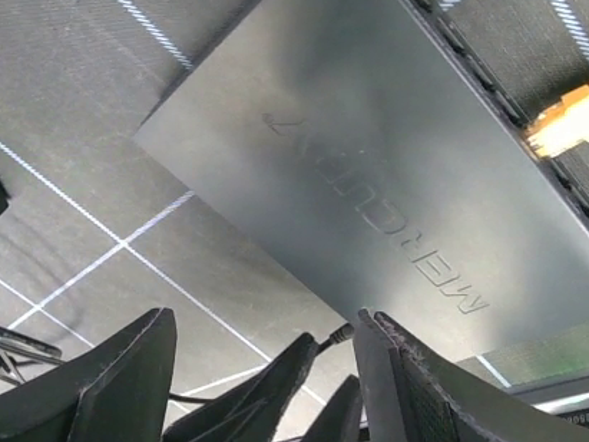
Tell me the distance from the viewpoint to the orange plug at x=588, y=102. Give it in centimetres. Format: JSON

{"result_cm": 16.4}

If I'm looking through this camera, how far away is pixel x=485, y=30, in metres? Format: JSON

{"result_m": 0.171}

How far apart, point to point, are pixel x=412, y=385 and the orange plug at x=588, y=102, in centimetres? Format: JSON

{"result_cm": 11.4}

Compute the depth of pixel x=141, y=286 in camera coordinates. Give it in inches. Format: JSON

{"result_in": 11.7}

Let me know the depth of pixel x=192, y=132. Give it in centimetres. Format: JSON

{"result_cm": 19.0}

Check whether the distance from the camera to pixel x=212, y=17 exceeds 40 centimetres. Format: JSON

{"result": false}

